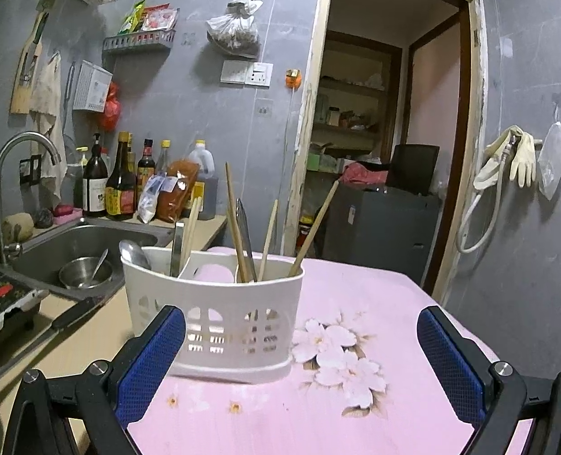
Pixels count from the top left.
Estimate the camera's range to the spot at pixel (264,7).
About 76.9 cm
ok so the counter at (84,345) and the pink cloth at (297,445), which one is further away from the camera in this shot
The counter
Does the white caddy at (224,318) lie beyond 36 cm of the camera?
No
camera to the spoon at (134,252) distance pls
About 26.0 cm
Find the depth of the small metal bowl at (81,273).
About 63.1 cm
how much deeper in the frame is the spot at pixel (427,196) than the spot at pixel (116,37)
About 70.2 cm
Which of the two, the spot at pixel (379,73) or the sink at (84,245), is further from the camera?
The spot at pixel (379,73)
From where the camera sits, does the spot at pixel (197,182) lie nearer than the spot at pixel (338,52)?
Yes
